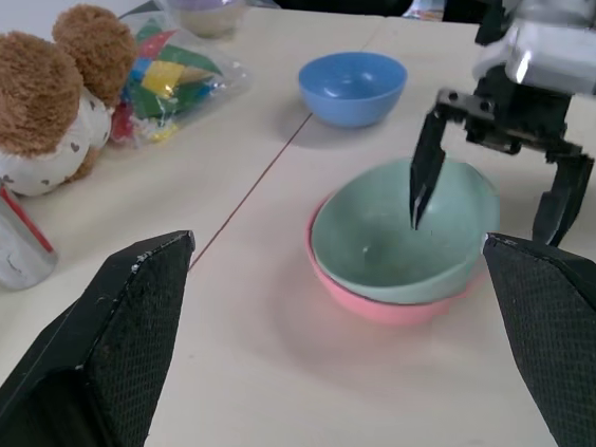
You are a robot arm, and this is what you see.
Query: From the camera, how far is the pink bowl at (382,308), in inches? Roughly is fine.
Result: about 10 in
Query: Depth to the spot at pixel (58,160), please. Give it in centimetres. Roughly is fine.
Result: about 37 cm
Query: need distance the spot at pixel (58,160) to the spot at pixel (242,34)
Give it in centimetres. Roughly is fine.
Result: about 42 cm
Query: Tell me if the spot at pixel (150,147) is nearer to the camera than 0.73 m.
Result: yep
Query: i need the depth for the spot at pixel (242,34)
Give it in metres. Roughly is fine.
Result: about 0.68 m
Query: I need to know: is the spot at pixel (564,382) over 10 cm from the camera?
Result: nope
